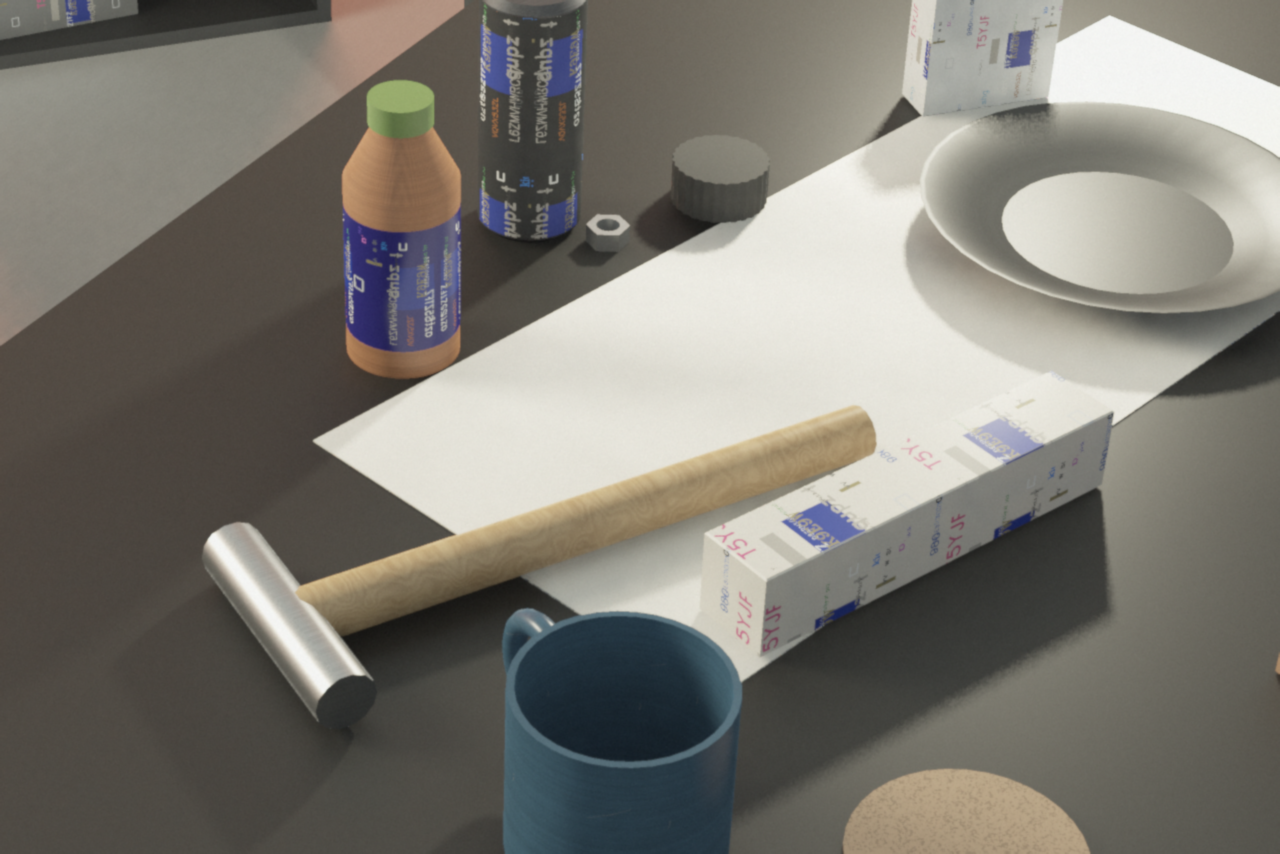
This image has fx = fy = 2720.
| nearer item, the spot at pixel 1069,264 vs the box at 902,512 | The box at 902,512. |
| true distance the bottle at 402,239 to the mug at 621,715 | 286 mm. |
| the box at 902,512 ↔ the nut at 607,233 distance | 296 mm. |
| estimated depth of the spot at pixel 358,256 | 1249 mm. |
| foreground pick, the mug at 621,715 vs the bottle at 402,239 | The mug. |
